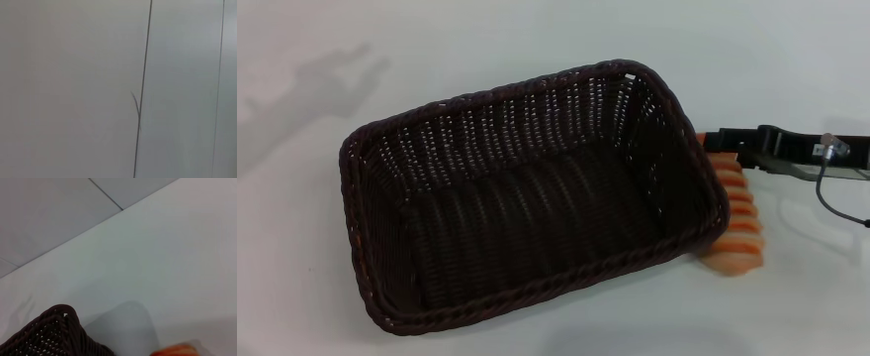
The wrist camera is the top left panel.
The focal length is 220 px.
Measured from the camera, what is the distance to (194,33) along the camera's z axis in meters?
0.700

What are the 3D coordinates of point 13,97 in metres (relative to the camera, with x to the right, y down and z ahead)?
(-0.164, 0.012, 0.364)

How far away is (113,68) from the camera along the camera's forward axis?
0.495 meters

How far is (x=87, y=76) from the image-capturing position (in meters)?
0.453

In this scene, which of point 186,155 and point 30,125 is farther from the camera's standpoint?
point 186,155

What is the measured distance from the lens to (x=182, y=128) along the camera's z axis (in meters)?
0.664

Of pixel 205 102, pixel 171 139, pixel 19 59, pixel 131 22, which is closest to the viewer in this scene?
pixel 19 59

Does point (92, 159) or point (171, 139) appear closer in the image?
point (92, 159)

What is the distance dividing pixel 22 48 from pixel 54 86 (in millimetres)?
83

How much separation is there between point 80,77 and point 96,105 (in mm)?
68

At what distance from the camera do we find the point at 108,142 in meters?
0.489

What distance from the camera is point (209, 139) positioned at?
766 mm

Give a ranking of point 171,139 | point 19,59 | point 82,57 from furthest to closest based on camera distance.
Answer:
point 171,139, point 82,57, point 19,59

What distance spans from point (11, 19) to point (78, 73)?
14.5 centimetres

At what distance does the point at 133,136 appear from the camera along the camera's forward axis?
0.537 metres

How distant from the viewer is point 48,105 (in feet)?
1.313

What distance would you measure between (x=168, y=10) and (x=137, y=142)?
1.188 ft

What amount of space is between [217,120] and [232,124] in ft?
0.394

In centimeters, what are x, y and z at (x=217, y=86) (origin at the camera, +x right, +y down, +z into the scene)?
(35.9, -1.3, 80.2)

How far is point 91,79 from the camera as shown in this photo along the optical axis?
1.505ft

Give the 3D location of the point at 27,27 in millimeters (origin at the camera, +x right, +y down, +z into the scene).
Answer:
(-145, -104, 376)

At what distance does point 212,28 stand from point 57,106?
61.5 cm

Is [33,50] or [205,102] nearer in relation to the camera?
[33,50]
